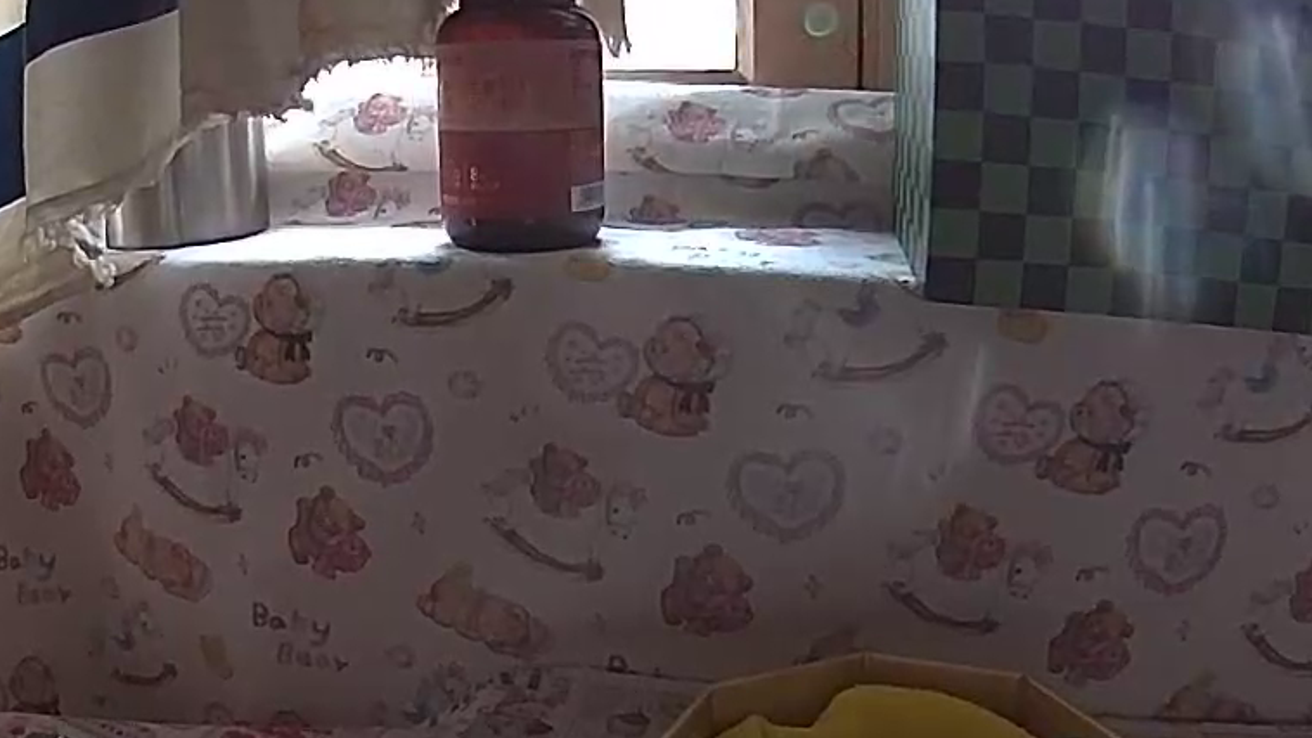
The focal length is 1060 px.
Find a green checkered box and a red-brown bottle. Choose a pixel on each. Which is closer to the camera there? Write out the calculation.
Green checkered box: pixel (1181, 89), depth ≈ 23.8 cm
Red-brown bottle: pixel (518, 49), depth ≈ 32.6 cm
Depths: 23.8 < 32.6
Closer: green checkered box
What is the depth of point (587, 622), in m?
0.358
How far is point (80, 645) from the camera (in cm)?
41.1
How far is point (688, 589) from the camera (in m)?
0.345
